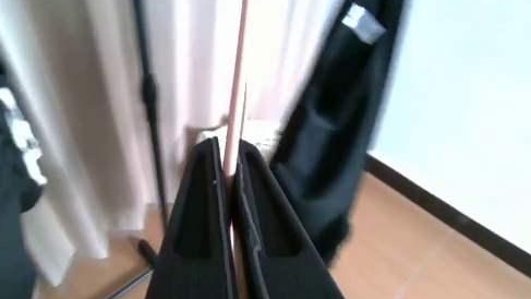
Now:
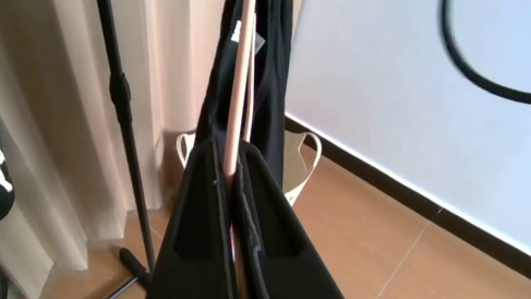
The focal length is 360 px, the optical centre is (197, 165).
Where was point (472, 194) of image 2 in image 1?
[499, 203]
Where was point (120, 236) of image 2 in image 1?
[139, 227]
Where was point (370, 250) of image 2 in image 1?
[388, 254]
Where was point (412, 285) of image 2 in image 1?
[430, 292]
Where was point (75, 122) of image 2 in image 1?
[102, 117]
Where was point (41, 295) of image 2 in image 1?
[63, 280]
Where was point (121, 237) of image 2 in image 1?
[140, 228]
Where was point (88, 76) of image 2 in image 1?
[116, 72]
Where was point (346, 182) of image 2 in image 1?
[366, 184]
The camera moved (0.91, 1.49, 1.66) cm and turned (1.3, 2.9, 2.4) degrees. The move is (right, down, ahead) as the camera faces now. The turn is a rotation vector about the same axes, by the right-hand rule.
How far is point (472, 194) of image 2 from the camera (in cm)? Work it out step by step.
Same point in image 1: (499, 203)
Lens distortion: small
With the camera's turn undone = (499, 203) rotated by (-1.3, -2.9, -2.4) degrees = (471, 198)
Disparity in y = 198 - 194 = 4 px, too small to triangulate
Depth ~ 121.8 cm
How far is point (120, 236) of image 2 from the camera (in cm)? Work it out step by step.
Same point in image 1: (139, 227)
Lens distortion: small
With the camera's turn undone = (139, 227) rotated by (-1.3, -2.9, -2.4) degrees = (123, 239)
Disparity in x = 123 - 120 = 3 px, too small to triangulate
Depth ~ 127.6 cm
